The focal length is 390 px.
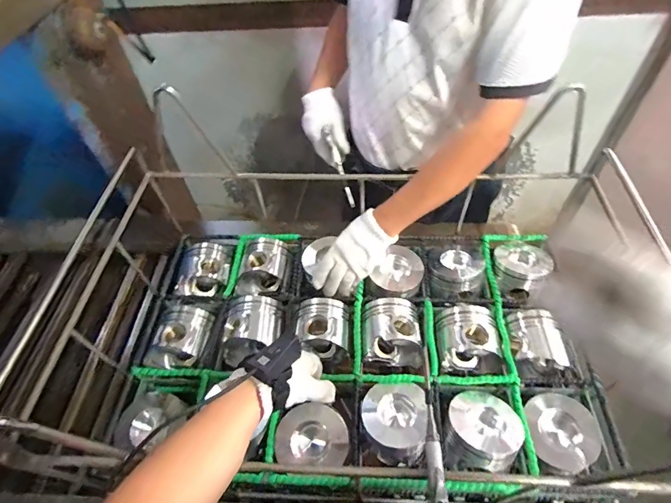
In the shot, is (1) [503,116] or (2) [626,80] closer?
(1) [503,116]

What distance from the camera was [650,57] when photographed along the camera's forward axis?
1.016m

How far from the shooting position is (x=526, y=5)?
1.697ft

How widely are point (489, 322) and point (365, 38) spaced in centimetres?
54.8

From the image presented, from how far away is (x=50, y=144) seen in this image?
96.4cm

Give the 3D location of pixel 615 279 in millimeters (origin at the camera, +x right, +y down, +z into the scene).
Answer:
(177, 18, 241)

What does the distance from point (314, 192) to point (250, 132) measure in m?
0.277

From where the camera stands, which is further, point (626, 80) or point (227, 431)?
point (626, 80)

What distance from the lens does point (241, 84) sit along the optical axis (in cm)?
115.7

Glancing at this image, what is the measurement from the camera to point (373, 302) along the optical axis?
73.5 cm

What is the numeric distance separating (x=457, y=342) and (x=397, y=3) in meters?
0.566

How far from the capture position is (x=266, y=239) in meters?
0.846

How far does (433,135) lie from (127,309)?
783 millimetres

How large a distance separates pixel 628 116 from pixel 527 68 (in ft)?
2.959

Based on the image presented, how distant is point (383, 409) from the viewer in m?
0.633

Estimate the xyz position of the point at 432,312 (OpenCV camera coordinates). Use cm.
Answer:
(17.9, 11.4, 71.5)

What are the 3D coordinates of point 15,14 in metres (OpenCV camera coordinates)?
(-0.482, -0.358, 0.612)

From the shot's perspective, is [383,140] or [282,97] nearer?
[383,140]

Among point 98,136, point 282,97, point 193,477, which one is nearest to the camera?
point 193,477

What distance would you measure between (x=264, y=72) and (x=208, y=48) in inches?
6.98

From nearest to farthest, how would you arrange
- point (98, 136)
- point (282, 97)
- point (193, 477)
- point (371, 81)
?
point (193, 477), point (371, 81), point (98, 136), point (282, 97)

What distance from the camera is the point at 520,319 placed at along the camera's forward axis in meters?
0.690

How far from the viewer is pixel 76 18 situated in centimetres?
71.0
